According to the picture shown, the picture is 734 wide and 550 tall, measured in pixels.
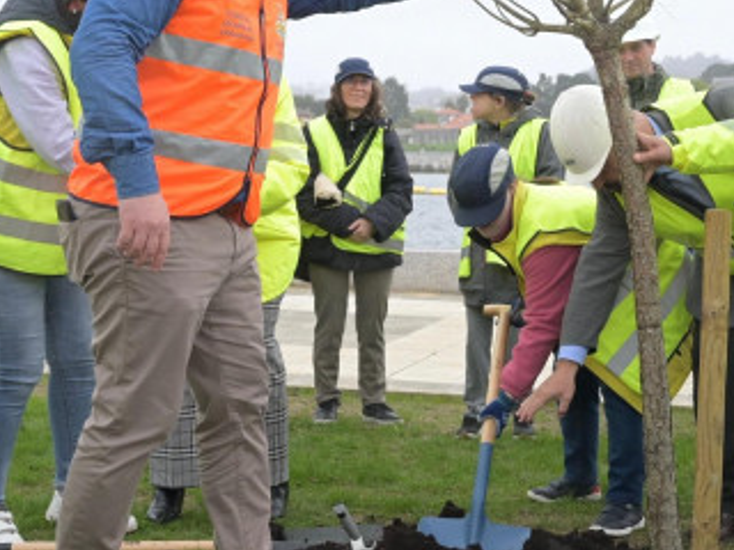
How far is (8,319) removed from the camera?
418cm

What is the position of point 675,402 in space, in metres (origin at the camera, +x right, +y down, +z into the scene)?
(1.78, 0.73, 7.23)

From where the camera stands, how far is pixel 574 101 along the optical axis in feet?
13.3

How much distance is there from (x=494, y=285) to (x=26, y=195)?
10.4 ft

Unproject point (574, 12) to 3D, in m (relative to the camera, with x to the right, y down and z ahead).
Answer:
(0.61, -0.77, 3.64)

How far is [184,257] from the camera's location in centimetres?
325

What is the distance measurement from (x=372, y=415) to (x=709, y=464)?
129 inches

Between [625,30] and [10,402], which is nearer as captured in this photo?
[625,30]

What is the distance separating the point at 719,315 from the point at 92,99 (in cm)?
182

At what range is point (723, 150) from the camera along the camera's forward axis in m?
3.98

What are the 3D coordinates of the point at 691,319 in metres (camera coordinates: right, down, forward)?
(1.17, 0.16, 4.49)

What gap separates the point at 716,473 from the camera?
11.7ft

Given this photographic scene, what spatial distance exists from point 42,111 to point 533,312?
6.33ft

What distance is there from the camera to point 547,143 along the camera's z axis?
6.33m

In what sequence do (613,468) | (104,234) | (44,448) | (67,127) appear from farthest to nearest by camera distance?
(44,448) → (613,468) → (67,127) → (104,234)

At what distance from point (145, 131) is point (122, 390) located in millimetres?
703

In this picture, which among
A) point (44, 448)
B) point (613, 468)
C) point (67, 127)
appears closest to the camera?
point (67, 127)

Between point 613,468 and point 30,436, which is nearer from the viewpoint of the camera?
point 613,468

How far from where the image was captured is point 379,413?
6.70 metres

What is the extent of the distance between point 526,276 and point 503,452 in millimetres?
1413

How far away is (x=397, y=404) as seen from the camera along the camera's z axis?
7.23m

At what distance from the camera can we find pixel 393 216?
646 cm

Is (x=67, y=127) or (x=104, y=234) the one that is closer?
(x=104, y=234)
